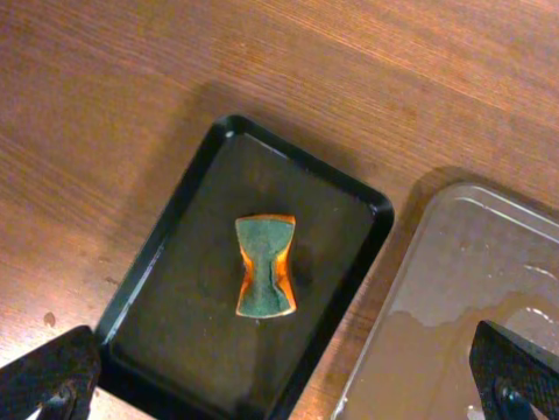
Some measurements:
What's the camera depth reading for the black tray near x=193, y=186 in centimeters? 37.9 cm
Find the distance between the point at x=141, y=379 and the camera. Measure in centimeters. 36.9 cm
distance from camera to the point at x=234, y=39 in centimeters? 39.3 cm
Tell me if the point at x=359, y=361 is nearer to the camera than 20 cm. no
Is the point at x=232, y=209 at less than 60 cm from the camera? yes
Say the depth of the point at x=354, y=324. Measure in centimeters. 37.4 cm
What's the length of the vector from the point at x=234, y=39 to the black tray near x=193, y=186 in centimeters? 15.9 cm
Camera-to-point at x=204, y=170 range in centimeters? 38.1 cm
